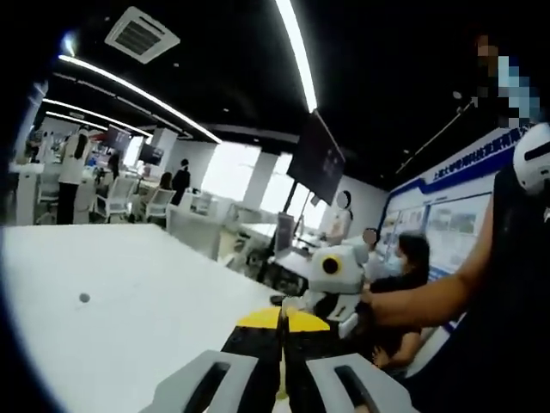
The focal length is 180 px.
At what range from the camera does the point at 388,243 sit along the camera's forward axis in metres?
2.715

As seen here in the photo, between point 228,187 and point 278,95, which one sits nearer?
point 278,95

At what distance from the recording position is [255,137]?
12.618 ft

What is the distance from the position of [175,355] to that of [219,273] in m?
0.509

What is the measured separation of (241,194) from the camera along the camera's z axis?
14.700 ft

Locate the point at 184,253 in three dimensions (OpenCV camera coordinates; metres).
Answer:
(-0.496, 0.150, 0.799)

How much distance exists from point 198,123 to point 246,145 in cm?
147.7

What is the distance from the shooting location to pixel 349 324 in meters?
0.195

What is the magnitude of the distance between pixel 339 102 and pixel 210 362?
111.16 inches

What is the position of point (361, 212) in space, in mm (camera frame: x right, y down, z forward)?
(1765, -251, 3900)

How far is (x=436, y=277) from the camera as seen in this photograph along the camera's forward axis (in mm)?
1202

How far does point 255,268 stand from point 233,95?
9.531 feet

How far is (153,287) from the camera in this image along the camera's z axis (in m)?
0.448

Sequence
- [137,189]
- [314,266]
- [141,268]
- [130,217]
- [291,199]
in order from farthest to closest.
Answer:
[137,189], [130,217], [291,199], [141,268], [314,266]

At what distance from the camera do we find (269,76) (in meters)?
1.938

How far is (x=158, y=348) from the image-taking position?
25.4cm

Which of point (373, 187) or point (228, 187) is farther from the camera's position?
point (228, 187)

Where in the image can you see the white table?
[130,318]
